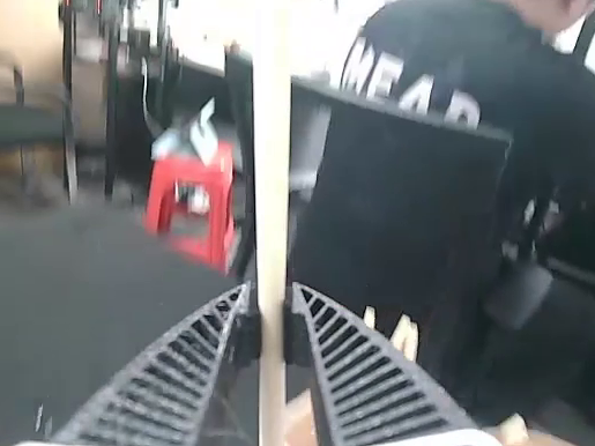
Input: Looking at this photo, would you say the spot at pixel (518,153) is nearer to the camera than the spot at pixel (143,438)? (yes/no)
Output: No
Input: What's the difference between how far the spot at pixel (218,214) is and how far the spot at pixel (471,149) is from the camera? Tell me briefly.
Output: Looks like 758 mm.
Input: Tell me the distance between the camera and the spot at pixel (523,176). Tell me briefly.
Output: Its depth is about 635 mm.
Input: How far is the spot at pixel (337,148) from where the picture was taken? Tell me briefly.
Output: Roughly 717 mm.
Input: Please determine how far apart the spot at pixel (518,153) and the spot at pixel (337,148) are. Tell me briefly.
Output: They're about 229 mm apart.
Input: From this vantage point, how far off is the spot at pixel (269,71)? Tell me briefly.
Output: About 102 mm from the camera.
